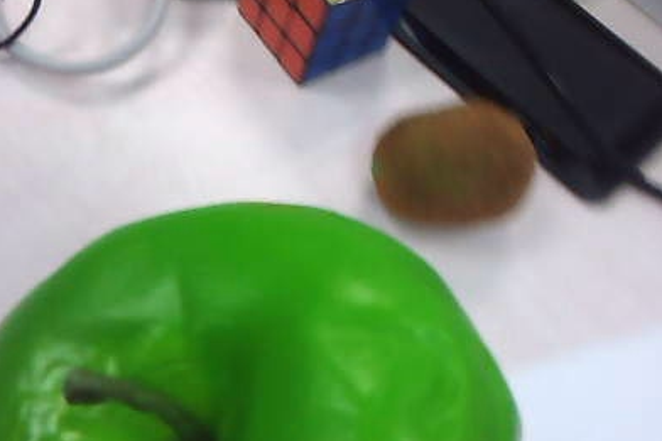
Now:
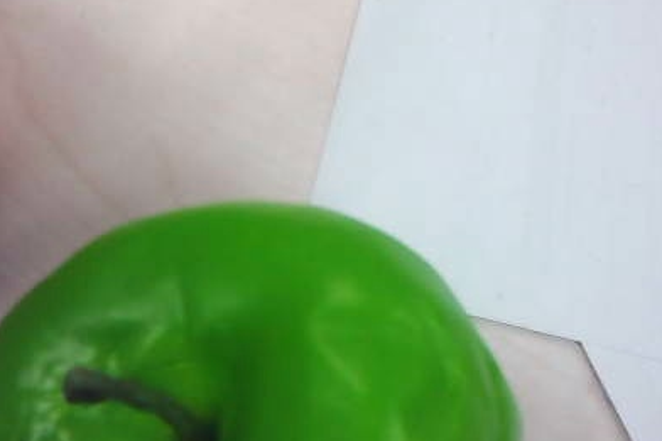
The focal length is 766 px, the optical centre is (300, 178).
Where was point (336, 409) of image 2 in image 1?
moved
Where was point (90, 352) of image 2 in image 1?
moved
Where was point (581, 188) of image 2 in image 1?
out of view
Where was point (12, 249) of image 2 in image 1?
out of view
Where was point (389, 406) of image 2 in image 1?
moved
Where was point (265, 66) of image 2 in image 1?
out of view
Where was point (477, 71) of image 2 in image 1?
out of view
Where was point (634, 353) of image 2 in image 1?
out of view
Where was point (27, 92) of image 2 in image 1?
out of view
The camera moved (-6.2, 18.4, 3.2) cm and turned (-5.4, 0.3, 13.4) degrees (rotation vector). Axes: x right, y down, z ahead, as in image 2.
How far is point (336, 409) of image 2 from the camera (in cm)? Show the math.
Match in image 1: it moved, so can't triangulate
Depth ≈ 8.2 cm
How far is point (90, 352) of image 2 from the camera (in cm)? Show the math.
Match in image 1: it moved, so can't triangulate
Depth ≈ 9.0 cm
